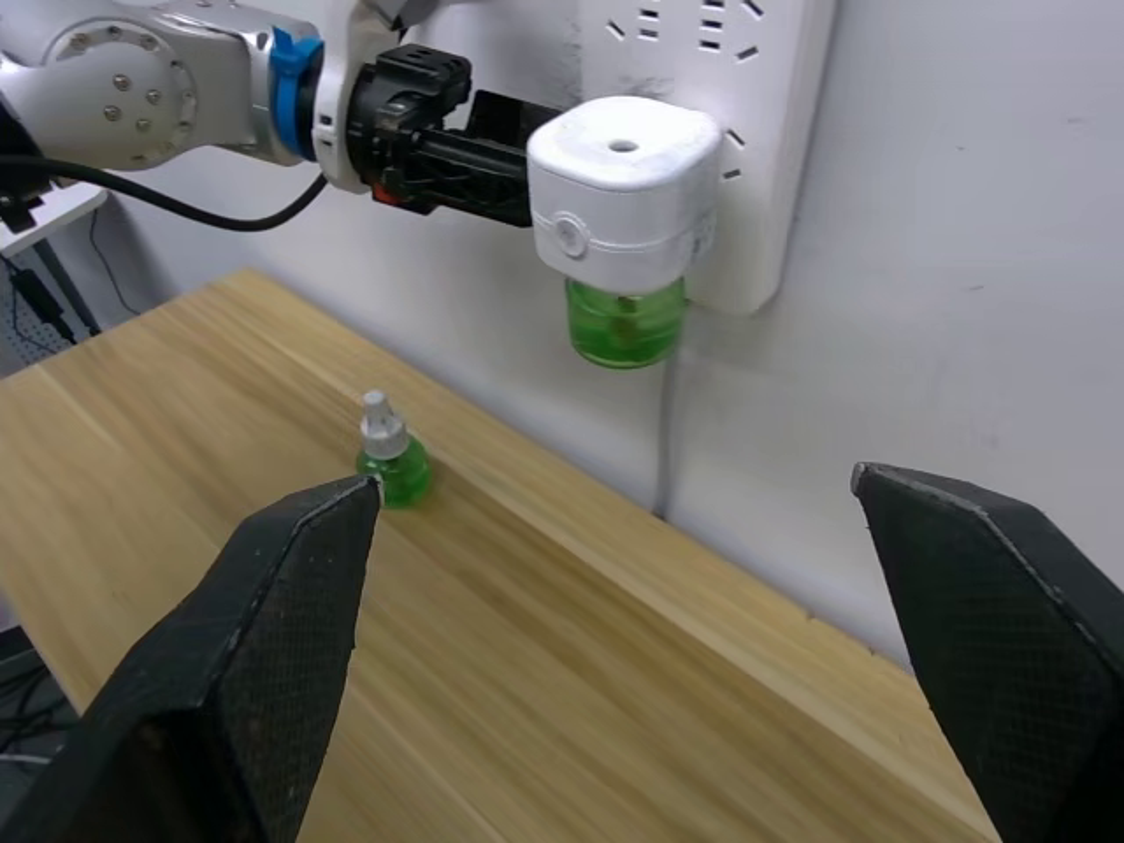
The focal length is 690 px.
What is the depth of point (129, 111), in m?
0.244
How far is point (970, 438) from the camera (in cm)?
27.9
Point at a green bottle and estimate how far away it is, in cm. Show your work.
Pixel: (622, 332)
Opposite edges: (569, 324), (682, 324)
Size in pixels = 682 − 569 = 113 px
Real size ≈ 4.5 cm
Distance from the camera = focal length × real size ÷ size in pixels = 690 × 4.5 ÷ 113 = 27.5 cm
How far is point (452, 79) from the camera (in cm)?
26.5
